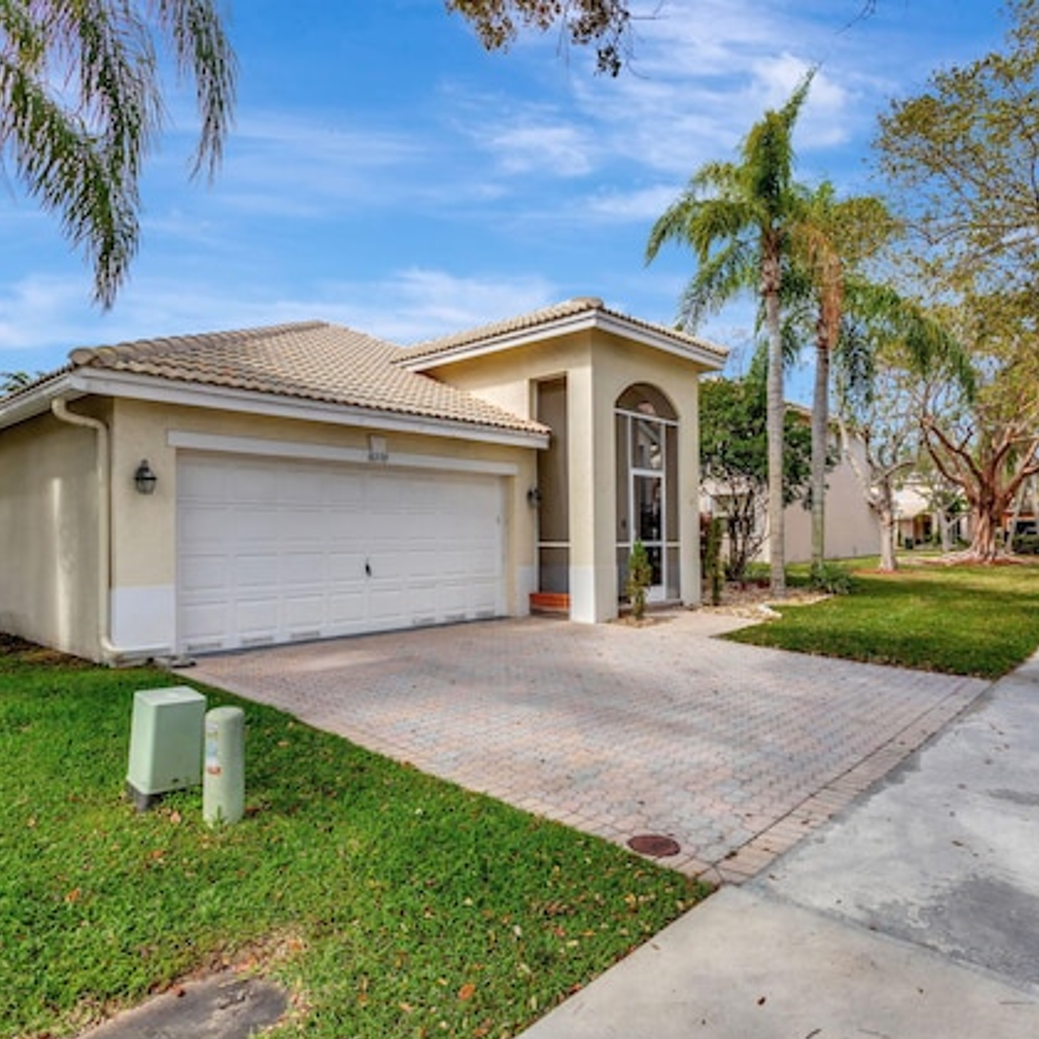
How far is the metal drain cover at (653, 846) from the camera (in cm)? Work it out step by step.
Opposite edges: (627, 846), (680, 846)
Actual size: about 30.5 cm
Apparent size = 680 - 627 = 53 px
Focal length: about 740 px
Distance from the camera = focal length * actual size / apparent size = 740 * 30.5 / 53 = 425.8 cm
